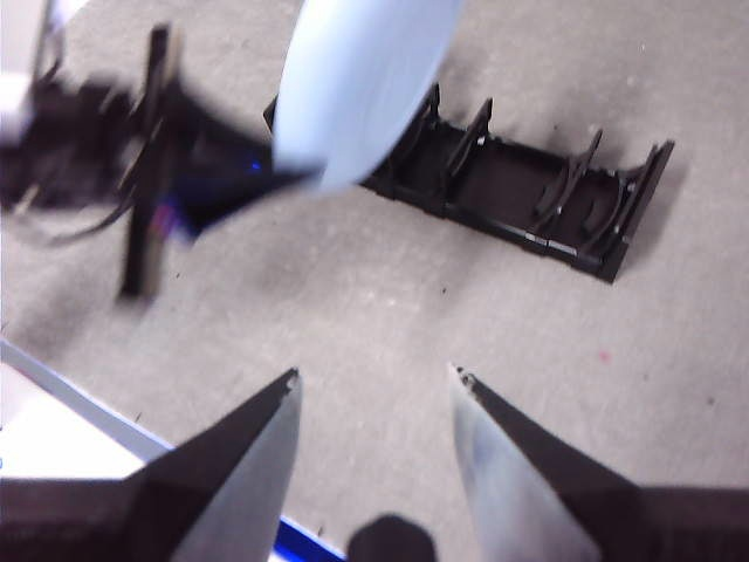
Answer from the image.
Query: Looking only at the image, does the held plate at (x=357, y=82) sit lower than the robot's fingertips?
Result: no
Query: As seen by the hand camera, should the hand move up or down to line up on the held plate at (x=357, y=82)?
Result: up
